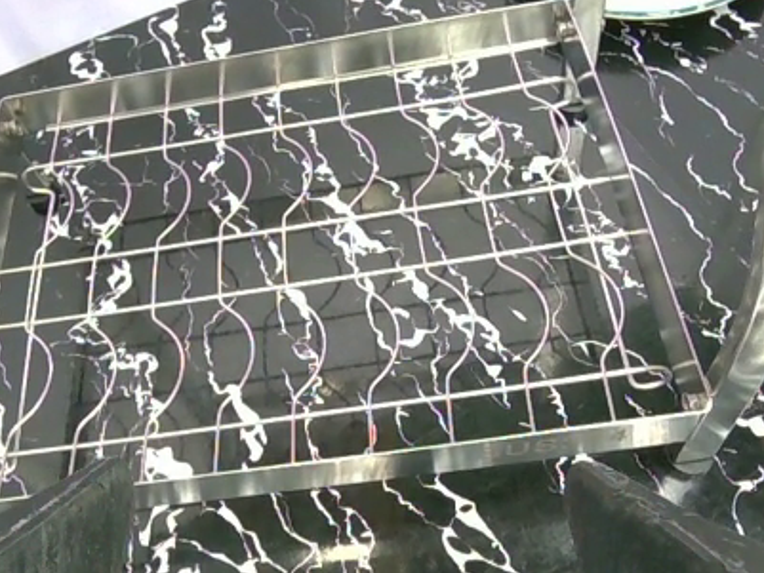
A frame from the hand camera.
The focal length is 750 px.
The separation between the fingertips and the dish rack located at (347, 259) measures 336 mm.
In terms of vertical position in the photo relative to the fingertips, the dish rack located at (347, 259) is further up.
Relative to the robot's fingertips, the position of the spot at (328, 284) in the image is higher.
